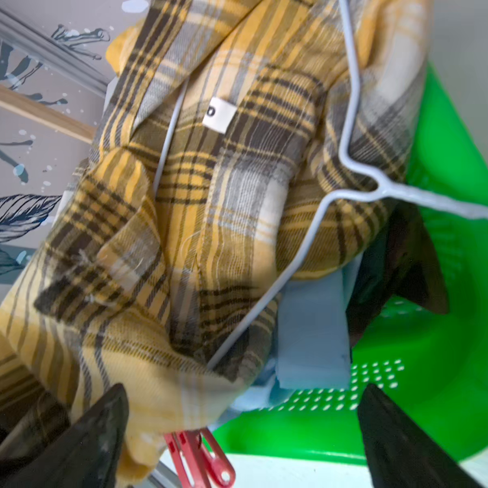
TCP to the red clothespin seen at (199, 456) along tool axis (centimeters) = 1.6
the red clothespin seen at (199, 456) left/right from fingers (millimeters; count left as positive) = +22
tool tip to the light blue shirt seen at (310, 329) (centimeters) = 6.0
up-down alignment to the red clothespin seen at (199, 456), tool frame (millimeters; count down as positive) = +66
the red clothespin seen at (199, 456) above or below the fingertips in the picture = below
